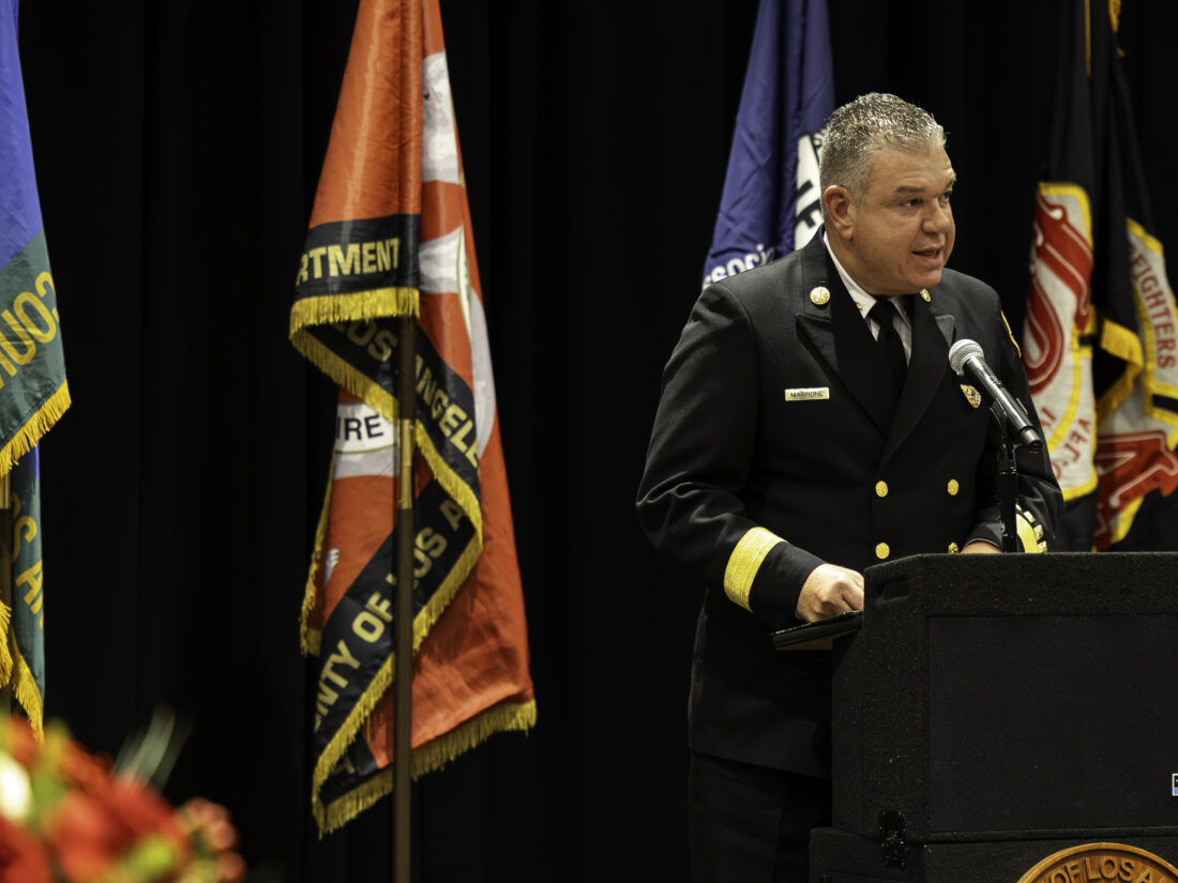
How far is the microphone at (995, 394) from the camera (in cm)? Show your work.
Edges: (954, 342), (1037, 445)
True size across the line of sight ≈ 17.4 cm
Size in pixels = √((1037 − 954)² + (445 − 342)²) = 132 px
Focal length ≈ 5330 px
Depth = focal length × true size / size in pixels = 5330 × 17.4 / 132 = 702.6 cm
